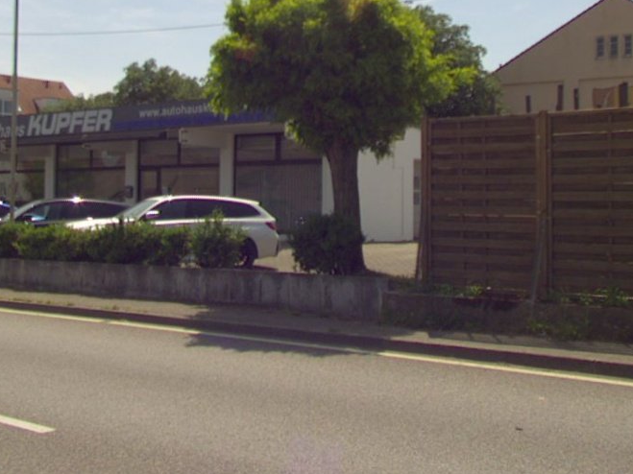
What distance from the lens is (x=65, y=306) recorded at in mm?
12446

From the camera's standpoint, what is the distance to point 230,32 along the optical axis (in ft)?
40.4

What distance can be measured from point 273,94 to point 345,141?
43.5 inches

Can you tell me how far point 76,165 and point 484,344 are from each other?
26.6 m

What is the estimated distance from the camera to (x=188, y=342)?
10.0 m

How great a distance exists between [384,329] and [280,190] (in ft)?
59.6

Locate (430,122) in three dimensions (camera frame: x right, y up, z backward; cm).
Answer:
(121, 122, -1048)

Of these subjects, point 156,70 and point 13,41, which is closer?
point 13,41

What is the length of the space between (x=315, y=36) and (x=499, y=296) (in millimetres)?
3636

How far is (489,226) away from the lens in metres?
10.1

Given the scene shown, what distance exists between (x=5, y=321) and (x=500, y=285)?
238 inches

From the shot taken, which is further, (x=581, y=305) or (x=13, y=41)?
(x=13, y=41)

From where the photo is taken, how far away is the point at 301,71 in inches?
464

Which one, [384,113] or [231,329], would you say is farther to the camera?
[384,113]

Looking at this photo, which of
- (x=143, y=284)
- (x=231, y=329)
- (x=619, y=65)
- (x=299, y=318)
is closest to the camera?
(x=231, y=329)

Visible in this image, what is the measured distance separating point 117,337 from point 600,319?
16.1 ft

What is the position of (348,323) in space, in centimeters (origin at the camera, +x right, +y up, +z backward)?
(32, -92, -1067)

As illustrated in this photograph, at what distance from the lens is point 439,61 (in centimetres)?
1201

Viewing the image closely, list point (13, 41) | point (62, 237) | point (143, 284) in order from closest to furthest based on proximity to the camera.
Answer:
1. point (143, 284)
2. point (62, 237)
3. point (13, 41)

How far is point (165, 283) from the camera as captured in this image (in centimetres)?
1316

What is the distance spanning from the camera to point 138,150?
102ft

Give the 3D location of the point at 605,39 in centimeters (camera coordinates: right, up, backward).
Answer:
(1624, 1092, -5569)

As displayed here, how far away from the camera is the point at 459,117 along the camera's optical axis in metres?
10.3
